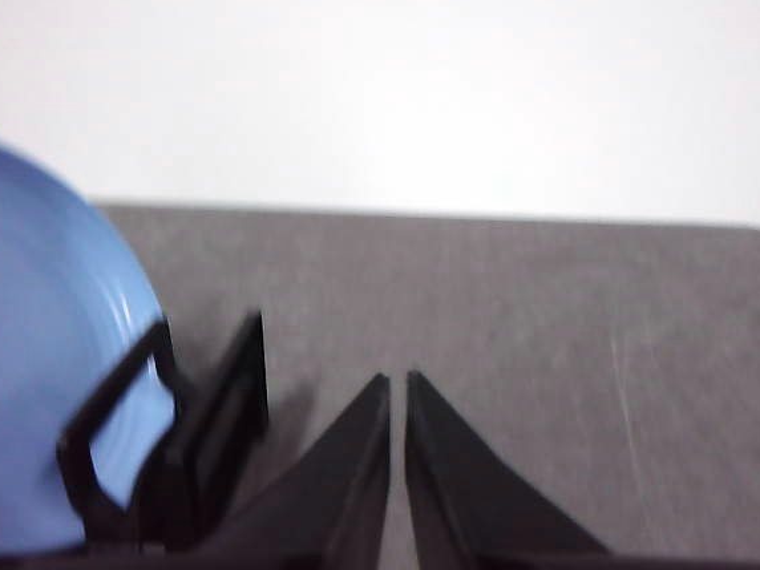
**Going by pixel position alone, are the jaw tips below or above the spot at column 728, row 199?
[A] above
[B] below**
B

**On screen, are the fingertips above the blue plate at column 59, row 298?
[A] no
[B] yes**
A

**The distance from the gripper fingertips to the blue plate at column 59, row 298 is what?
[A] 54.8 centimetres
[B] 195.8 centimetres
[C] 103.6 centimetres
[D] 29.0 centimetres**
D

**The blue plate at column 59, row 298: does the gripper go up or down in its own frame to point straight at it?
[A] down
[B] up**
A

